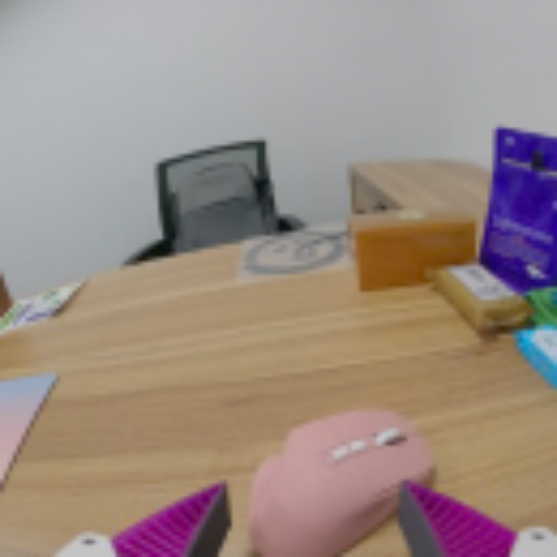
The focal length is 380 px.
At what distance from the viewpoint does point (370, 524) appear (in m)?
0.170

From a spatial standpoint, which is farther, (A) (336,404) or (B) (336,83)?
(B) (336,83)

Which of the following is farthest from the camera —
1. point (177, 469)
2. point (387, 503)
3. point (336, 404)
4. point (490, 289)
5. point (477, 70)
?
point (477, 70)

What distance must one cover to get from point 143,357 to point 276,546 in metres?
0.274

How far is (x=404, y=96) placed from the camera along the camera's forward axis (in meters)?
1.550

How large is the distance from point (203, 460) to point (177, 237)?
41.87 inches

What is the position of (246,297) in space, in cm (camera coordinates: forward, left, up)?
(47.4, 4.1, -2.3)

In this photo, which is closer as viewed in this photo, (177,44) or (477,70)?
(477,70)

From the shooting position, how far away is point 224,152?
1.347 metres

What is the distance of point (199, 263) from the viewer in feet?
2.046

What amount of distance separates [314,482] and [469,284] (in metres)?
0.266

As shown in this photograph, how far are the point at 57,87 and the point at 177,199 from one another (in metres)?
1.131

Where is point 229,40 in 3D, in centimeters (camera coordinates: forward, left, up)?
(145.7, 24.3, 111.5)

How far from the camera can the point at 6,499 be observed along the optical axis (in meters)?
0.217

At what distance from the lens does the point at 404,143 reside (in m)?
1.639

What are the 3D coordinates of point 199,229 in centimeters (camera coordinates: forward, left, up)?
(120.1, 25.7, 16.6)

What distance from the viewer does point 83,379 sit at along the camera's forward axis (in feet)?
1.212

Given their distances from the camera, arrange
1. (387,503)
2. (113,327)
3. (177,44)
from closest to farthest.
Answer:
1. (387,503)
2. (113,327)
3. (177,44)

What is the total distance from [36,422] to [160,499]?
19.9 cm

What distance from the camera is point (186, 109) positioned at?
5.204ft

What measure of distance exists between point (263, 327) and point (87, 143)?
1.719 meters

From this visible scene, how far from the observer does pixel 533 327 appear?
313 millimetres
